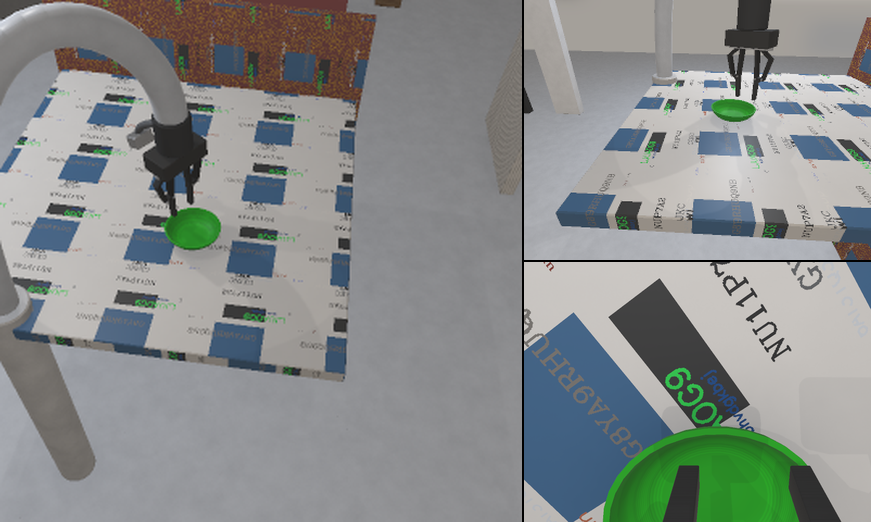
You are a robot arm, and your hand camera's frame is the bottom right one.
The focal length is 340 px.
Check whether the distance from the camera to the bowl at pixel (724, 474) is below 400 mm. yes
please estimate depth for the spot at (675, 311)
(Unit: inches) about 6.2 in
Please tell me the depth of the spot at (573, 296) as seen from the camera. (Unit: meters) about 0.155 m
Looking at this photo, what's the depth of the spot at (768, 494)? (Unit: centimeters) about 18.3 cm
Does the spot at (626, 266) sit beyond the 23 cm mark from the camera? no
